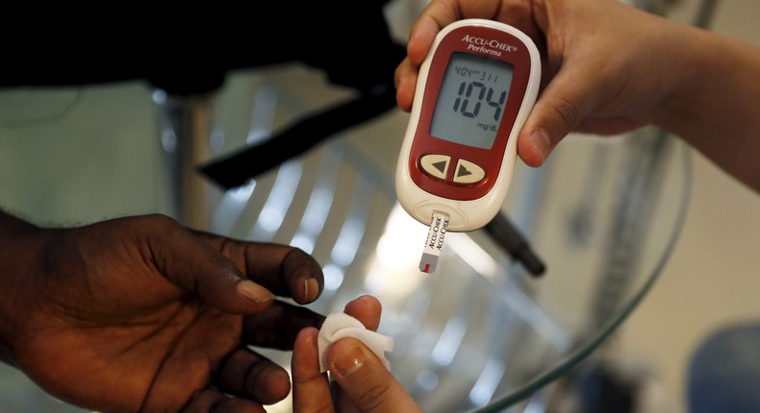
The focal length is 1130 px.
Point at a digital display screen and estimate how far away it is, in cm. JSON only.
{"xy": [471, 100], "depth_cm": 49.2}
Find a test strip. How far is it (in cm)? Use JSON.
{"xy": [434, 241], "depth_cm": 48.4}
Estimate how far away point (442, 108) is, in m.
0.495
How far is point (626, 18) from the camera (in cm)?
55.6
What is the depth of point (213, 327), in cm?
51.7
